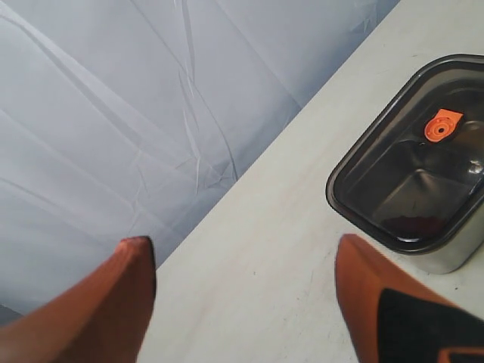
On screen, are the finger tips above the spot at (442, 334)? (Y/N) Y.
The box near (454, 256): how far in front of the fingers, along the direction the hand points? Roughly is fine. Looks like 18 cm.
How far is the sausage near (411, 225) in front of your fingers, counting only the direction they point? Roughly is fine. 23 cm along the approach axis.
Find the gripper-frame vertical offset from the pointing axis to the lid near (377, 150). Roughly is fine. The up/down move of the end effector in its own frame that lines it up with the lid near (377, 150) is 7 cm down.
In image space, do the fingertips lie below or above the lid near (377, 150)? In the photo, the fingertips are below the lid near (377, 150).
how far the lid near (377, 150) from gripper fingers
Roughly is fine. Roughly 36 cm.
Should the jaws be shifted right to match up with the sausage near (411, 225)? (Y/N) Y
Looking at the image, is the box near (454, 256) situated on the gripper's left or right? I'd say right.
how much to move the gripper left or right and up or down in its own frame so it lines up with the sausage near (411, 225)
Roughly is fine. Shift 17 cm right and 12 cm down.
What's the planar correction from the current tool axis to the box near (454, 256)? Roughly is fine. It's 18 cm right and 12 cm down in the gripper's frame.
